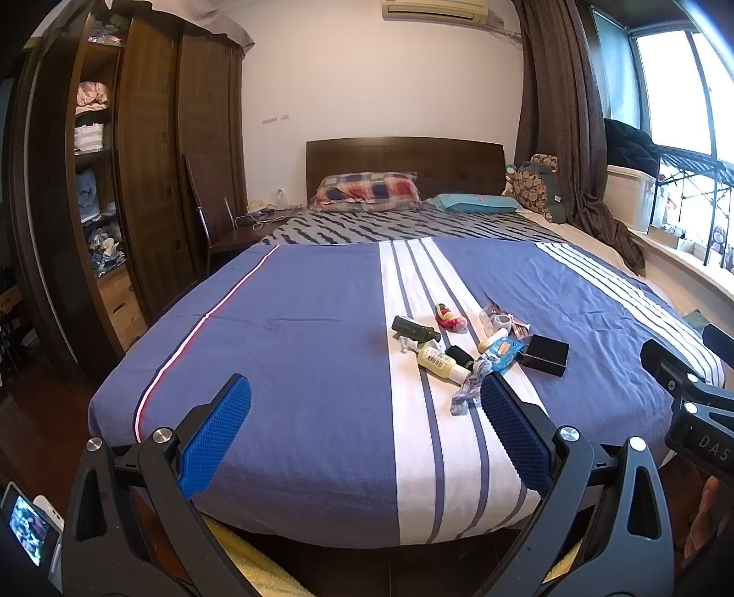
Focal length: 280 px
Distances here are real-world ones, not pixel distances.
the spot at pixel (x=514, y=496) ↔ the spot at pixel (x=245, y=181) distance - 244.6 centimetres
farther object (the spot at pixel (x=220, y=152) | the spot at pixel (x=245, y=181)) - the spot at pixel (x=245, y=181)
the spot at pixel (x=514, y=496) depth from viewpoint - 24.3 centimetres
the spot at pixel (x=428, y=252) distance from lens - 90.5 centimetres
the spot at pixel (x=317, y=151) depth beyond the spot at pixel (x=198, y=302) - 124.8 centimetres
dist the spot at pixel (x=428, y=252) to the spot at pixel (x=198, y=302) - 70.1 centimetres
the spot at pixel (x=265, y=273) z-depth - 79.4 centimetres
